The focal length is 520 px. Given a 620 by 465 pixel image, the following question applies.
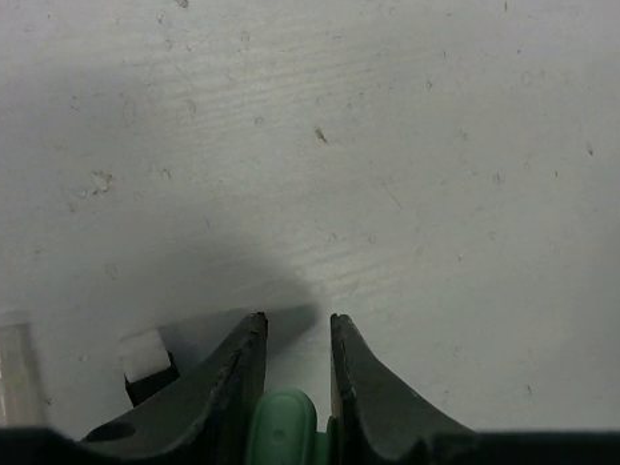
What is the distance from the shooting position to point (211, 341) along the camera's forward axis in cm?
14.8

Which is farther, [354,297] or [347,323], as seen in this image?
[354,297]

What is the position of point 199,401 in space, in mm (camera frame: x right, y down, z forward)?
(-18, 28, 86)

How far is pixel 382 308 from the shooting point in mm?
166

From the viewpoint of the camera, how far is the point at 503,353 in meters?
0.188

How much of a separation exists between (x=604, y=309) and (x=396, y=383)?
5.92 inches

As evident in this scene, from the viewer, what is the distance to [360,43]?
0.149m

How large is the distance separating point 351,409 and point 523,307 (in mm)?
127

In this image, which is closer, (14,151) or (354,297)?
(14,151)

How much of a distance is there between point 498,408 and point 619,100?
12.4cm

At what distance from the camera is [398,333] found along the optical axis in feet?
0.558

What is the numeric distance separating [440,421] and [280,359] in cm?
8.5

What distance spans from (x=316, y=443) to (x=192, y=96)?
0.293ft

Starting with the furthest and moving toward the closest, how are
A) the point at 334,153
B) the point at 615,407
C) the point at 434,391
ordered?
the point at 615,407 > the point at 434,391 > the point at 334,153

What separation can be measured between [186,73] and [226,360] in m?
0.073

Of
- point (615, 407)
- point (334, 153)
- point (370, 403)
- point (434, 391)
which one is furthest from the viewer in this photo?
point (615, 407)

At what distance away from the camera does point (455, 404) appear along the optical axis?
184 millimetres

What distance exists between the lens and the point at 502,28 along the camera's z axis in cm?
16.4

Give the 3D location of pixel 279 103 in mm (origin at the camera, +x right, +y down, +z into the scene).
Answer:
(-8, -35, 143)

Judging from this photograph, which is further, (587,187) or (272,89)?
(587,187)

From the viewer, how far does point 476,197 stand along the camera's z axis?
0.172 metres

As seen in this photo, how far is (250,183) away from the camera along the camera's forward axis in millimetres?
144

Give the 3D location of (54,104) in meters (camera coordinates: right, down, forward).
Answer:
(-0.060, -0.030, 0.125)
